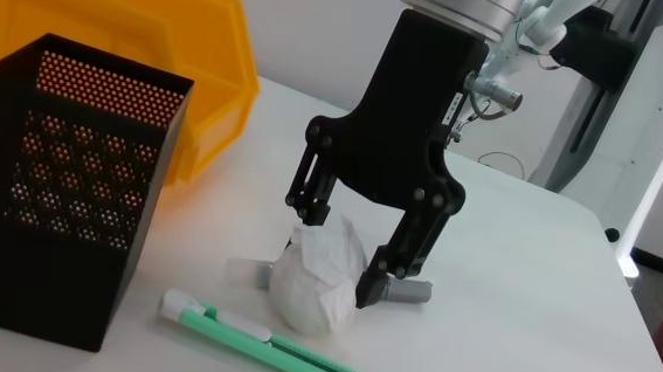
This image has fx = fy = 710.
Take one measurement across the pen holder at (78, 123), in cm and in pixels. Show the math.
Physical size ~ 12.8 cm
Edge pixels: (10, 329), (96, 50)
Size in pixels = sqrt((96 - 10)**2 + (329 - 50)**2) = 292 px
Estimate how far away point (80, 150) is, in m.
0.281
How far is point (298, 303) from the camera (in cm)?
36.5
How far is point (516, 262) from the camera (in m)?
0.548
